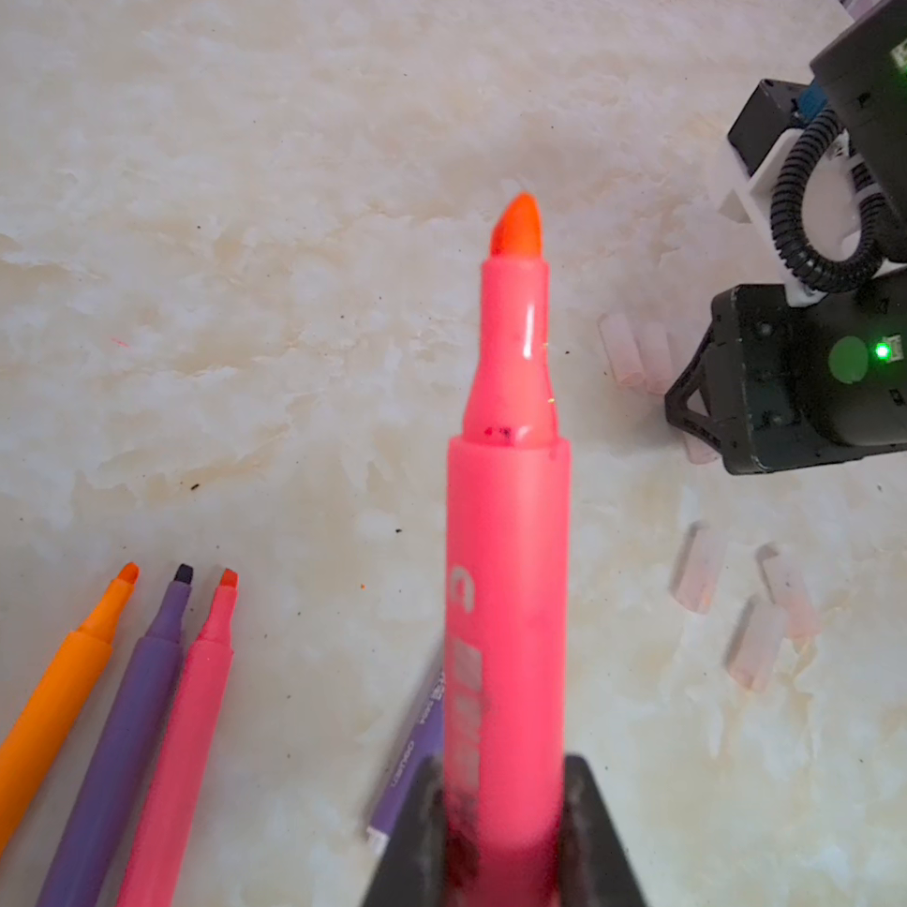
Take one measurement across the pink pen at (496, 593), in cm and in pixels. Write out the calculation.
Physical span: about 1.3 cm
Edge pixels: (447, 593), (566, 595)
Apparent span = sqrt((566 - 447)^2 + (595 - 593)^2) = 119 px
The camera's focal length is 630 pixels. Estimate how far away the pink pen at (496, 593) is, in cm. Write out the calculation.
Distance from the camera = focal length * physical span / apparent span = 630 * 1.3 / 119 = 6.9 cm
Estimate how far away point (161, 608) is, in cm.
22.3
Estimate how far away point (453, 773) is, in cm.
7.3
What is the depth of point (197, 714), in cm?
20.9
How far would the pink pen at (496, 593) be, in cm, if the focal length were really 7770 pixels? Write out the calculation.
Distance from the camera = focal length * physical span / apparent span = 7770 * 1.3 / 119 = 84.9 cm
